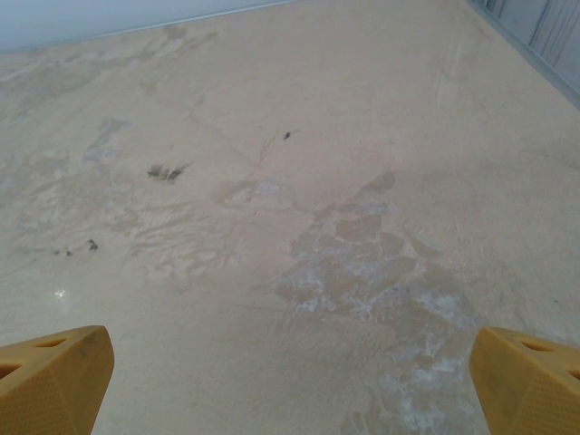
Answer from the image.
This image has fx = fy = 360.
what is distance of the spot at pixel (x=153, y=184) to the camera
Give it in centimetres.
27.1
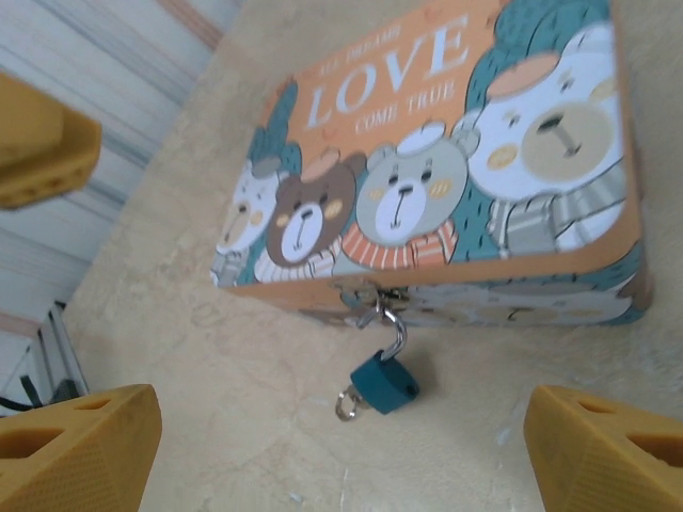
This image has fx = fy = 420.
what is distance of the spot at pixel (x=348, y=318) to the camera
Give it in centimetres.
21.3
